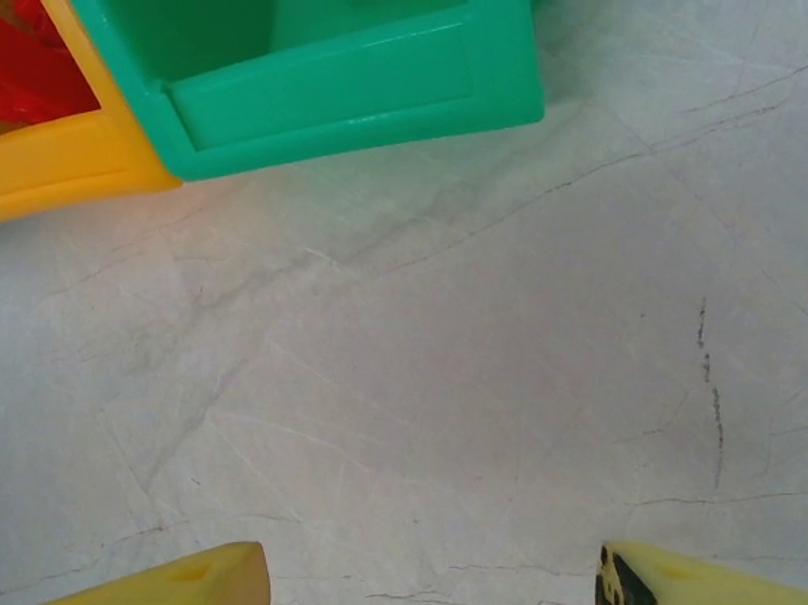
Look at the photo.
how far to the orange bin at column 19, row 169 from gripper tips in each direction
I need it in inches.
left: 5.9 inches / up: 1.6 inches / forward: 5.9 inches

left/right + up/down from the tool axis to the green bin at column 234, row 87
I need it in inches.
left: 2.1 inches / up: 2.7 inches

How far must the end effector move forward until its tips are level with the green bin at column 234, row 87 in inches?
4.3 inches

